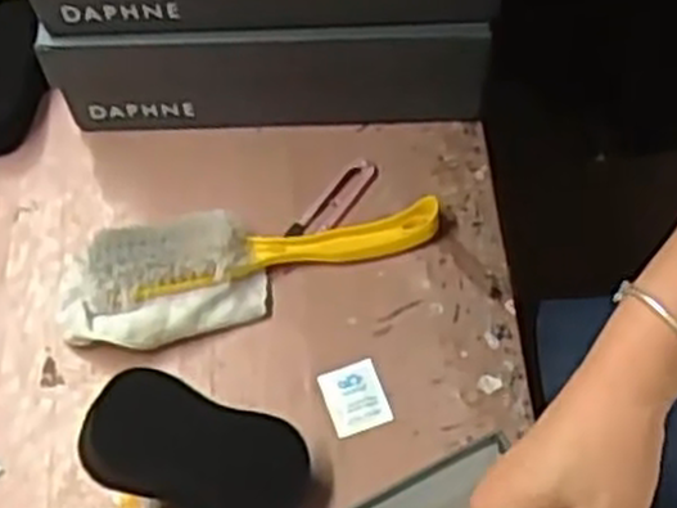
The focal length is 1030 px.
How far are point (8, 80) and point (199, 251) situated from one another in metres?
0.205

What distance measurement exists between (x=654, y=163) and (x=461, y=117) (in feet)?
1.411

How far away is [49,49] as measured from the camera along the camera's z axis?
0.696 meters

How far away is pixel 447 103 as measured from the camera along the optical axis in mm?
737

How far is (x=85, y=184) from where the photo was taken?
2.458 ft

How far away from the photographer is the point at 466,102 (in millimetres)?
735

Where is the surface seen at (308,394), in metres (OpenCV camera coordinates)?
(-0.019, 0.089, 0.658)

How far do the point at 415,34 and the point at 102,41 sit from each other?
20.3 cm

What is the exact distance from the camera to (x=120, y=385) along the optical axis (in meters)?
0.570

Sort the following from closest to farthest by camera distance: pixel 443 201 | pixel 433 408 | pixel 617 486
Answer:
pixel 617 486 < pixel 433 408 < pixel 443 201

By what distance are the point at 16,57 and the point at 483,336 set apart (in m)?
0.385

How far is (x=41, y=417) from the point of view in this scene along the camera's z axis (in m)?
0.655

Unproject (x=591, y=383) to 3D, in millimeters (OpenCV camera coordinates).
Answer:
(105, 54, 417)

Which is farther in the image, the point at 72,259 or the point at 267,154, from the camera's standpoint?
the point at 267,154

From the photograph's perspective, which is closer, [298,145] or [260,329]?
[260,329]

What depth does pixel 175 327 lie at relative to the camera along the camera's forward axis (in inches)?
26.33

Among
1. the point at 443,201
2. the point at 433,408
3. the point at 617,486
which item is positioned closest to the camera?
the point at 617,486

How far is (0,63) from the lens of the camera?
0.762 meters

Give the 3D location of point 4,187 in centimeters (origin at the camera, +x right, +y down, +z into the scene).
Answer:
(-23.2, -4.6, 75.1)

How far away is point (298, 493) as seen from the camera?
60.8cm

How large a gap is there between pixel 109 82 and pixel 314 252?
182 millimetres

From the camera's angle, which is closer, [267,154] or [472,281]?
[472,281]

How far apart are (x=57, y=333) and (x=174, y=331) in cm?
7.8
